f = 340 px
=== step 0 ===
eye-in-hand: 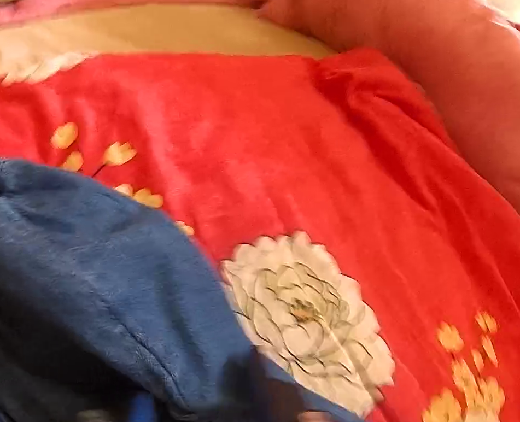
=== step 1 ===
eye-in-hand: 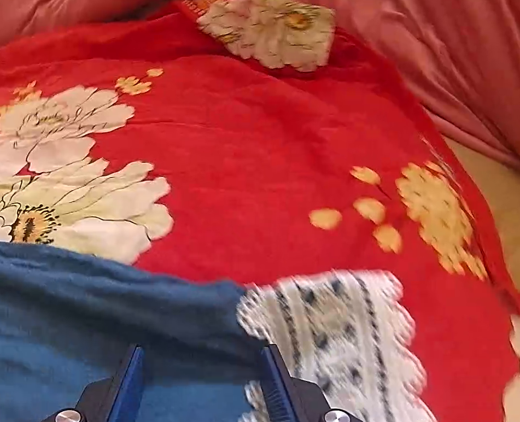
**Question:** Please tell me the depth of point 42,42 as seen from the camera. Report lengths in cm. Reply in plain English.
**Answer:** Around 37.1 cm.

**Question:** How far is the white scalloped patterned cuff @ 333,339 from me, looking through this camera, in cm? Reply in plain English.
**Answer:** The depth is 10.8 cm.

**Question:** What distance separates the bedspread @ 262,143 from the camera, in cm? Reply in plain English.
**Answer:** It's 23.8 cm away.

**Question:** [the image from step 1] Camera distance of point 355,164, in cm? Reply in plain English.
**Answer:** Point 355,164 sits about 21.8 cm away.

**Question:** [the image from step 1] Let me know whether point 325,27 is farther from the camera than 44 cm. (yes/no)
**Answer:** no

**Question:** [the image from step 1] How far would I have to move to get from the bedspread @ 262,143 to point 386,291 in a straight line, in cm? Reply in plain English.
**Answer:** That's roughly 14.9 cm.

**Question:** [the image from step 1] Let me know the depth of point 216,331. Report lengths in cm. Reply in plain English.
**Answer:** The camera is 10.9 cm from point 216,331.

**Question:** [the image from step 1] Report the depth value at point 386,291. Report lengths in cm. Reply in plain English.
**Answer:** Estimated at 11.9 cm.

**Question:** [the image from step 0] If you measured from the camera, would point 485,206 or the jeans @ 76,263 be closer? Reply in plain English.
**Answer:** The jeans @ 76,263 is the nearer one.

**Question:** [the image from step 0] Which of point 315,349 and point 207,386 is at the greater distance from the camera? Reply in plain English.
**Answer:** Point 315,349 is more distant.

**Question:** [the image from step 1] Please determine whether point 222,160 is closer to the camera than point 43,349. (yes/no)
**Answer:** no

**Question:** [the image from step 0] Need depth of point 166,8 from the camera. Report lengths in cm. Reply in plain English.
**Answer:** Roughly 49.7 cm.

